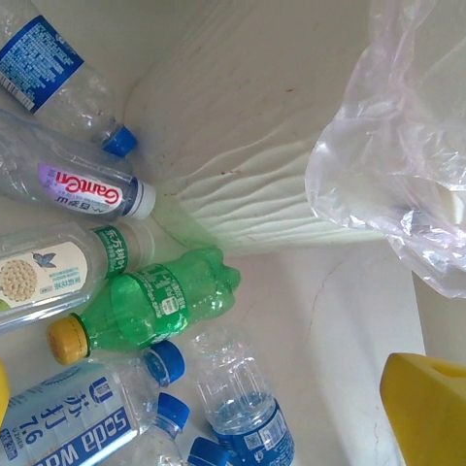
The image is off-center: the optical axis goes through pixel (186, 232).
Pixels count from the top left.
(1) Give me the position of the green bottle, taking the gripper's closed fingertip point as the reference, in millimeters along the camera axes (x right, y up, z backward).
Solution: (-32, -17, -174)
